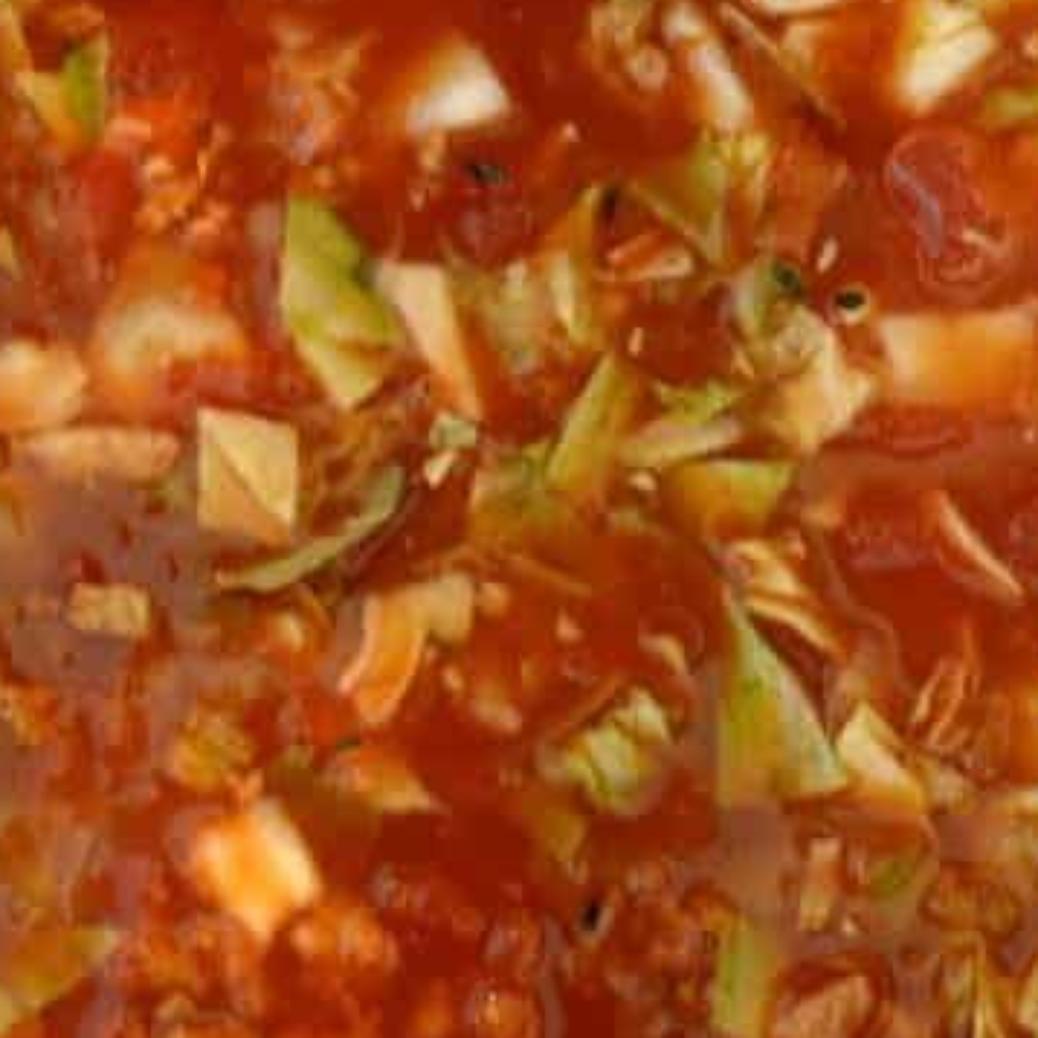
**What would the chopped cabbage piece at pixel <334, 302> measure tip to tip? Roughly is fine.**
around 3 centimetres

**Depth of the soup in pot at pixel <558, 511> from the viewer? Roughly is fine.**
around 66 centimetres

